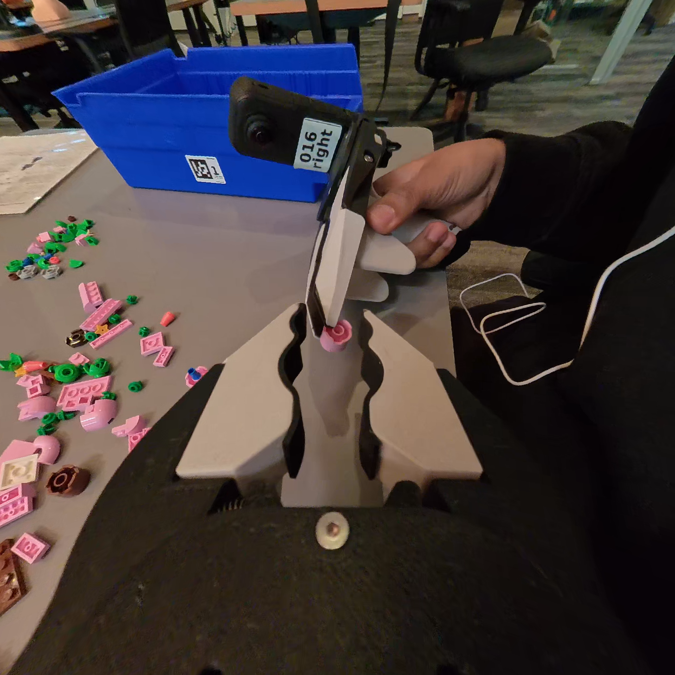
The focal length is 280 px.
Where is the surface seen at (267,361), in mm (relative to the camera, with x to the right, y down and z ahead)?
(-24, 8, 96)

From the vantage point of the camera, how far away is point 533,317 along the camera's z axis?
0.816ft

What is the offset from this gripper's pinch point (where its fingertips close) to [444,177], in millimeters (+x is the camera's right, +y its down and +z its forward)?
(75, -98, 46)

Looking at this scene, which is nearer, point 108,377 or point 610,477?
point 610,477

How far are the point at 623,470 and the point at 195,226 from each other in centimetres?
39.1

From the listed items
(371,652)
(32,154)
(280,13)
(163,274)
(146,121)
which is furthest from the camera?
(280,13)

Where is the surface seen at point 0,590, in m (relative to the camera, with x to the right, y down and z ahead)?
(-0.163, 0.122, 0.137)

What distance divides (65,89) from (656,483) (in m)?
0.555

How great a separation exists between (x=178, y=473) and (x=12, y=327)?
0.307 m

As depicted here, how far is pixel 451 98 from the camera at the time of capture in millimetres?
1625

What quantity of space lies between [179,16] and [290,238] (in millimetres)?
5076

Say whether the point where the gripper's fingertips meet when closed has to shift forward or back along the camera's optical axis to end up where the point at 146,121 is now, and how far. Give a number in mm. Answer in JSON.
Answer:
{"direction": "forward", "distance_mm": 145}

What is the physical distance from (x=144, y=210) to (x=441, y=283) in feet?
1.180

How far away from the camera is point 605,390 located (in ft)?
0.439

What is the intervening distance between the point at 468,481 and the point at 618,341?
136 millimetres

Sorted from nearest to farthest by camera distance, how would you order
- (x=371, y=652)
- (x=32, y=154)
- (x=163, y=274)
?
1. (x=371, y=652)
2. (x=163, y=274)
3. (x=32, y=154)

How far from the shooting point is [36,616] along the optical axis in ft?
0.437

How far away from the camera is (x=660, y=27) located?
334.5cm

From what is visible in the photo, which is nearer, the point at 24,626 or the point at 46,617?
the point at 46,617

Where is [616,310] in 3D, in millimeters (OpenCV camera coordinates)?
(146, -14, 148)

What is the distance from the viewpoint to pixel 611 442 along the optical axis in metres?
0.124

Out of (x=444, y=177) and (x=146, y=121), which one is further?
(x=146, y=121)

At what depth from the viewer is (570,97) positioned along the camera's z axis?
2383 millimetres

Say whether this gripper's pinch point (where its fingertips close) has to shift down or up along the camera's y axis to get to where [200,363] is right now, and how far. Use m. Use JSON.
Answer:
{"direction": "down", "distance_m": 0.034}

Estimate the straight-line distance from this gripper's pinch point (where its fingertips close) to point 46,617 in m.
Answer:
0.131

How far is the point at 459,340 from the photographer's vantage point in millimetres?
263

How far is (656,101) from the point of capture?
0.205m
